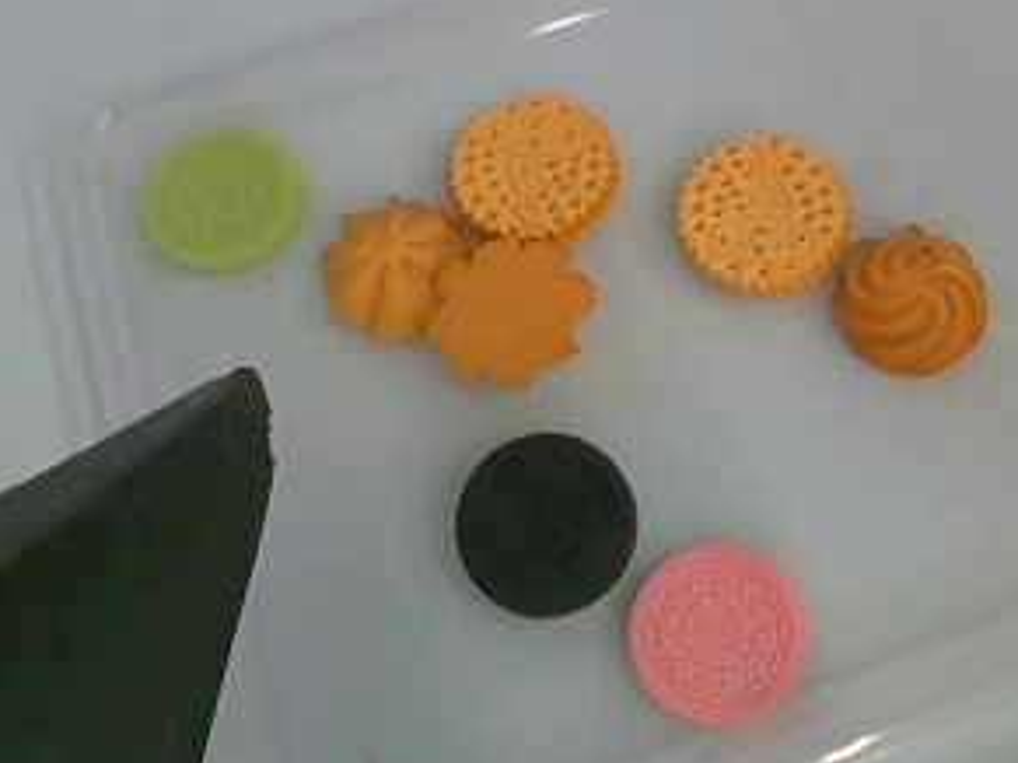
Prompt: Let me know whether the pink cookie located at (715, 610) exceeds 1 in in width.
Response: yep

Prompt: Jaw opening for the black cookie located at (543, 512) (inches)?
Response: 1.8 in

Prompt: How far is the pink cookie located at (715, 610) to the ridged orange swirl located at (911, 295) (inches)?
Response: 3.8 in

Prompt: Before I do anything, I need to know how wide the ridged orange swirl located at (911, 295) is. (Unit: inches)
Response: 1.6 in

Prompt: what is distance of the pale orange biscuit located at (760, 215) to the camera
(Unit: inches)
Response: 14.9 in

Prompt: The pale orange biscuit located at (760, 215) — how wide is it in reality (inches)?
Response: 1.9 in

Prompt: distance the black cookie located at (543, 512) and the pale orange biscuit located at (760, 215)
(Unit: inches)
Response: 3.9 in

